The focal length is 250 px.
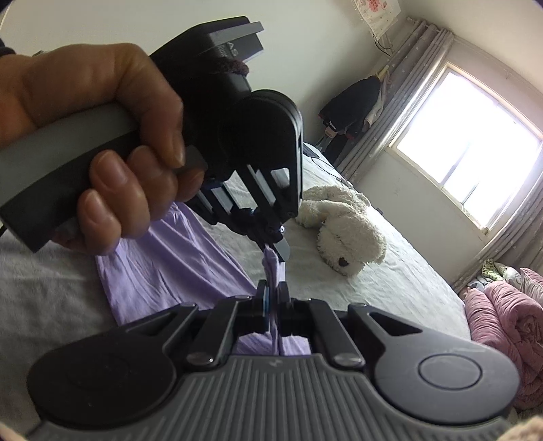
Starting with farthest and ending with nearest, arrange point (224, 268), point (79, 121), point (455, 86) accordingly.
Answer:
point (455, 86)
point (224, 268)
point (79, 121)

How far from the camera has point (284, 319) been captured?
9.4cm

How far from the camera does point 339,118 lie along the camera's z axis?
2281 millimetres

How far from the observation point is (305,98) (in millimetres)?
2176

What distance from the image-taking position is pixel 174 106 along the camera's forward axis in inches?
3.89

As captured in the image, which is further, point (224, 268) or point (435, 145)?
point (435, 145)

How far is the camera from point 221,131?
0.453 feet

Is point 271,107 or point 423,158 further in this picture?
point 423,158

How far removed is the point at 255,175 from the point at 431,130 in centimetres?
279.6

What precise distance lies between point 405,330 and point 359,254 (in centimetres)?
40.3

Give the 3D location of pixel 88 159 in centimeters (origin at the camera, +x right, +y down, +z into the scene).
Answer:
(-7.5, -2.7, 8.0)

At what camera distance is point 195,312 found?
3.28 inches

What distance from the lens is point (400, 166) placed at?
7.509ft

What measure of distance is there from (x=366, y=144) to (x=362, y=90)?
0.56 m

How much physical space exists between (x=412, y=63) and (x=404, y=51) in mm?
192

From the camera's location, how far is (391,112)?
2.18 metres

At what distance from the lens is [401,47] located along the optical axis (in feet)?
6.61

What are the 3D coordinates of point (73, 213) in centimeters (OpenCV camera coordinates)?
(-8.5, -0.5, 8.3)

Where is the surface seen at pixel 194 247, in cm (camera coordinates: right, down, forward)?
(-8.5, 2.4, 26.4)

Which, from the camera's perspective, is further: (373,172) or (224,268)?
(373,172)

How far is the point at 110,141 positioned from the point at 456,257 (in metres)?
2.55

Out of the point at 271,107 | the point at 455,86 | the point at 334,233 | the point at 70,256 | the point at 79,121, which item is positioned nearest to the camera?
the point at 79,121

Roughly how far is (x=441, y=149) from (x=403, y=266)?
205.6cm
